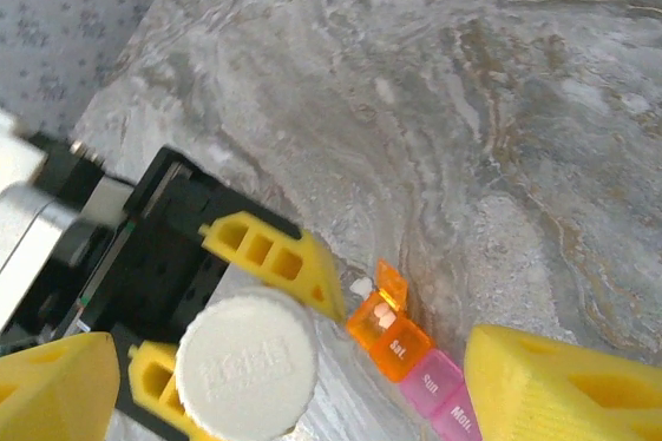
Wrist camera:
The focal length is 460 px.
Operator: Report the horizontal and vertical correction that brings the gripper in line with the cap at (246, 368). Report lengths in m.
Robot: 0.012 left; 0.032 down
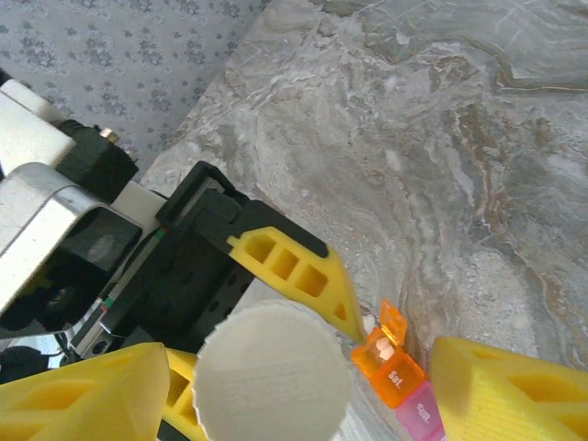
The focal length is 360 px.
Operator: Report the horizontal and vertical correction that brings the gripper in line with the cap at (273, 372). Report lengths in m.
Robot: 0.007 left; 0.001 down
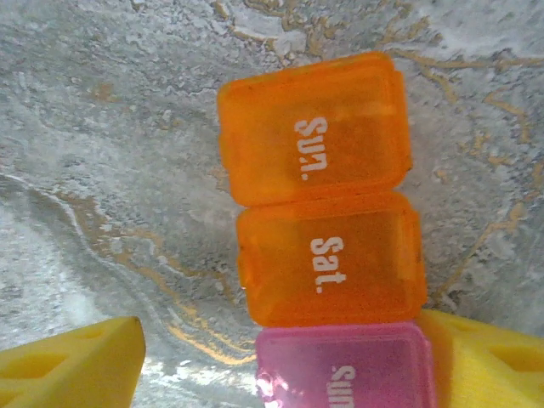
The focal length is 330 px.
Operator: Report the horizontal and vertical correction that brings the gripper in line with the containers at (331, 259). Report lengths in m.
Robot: 0.012 right; 0.030 up
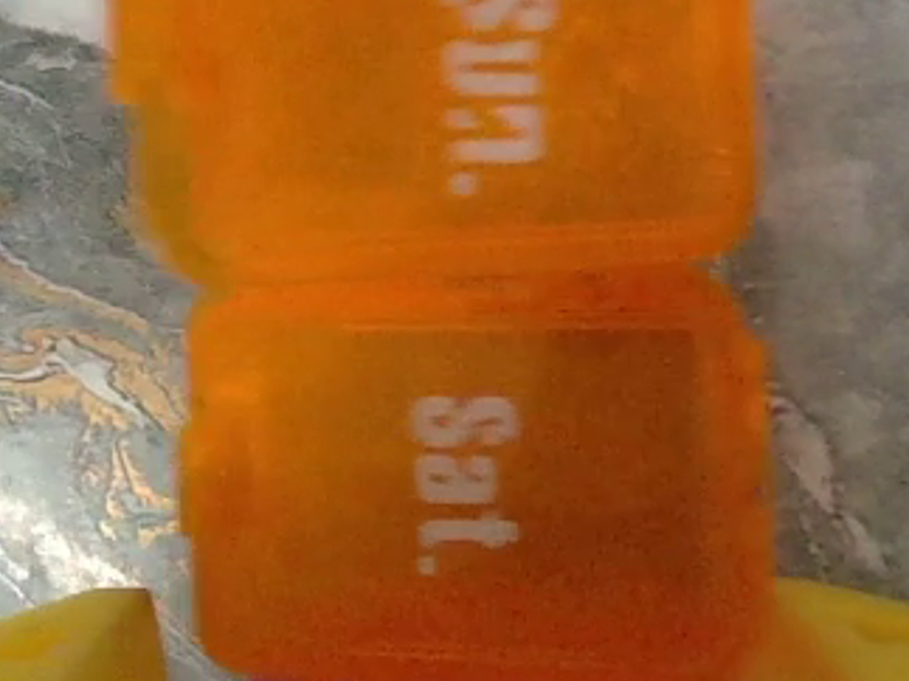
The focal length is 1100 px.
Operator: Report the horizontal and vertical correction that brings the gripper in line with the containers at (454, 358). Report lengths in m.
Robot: 0.000 left; 0.033 up
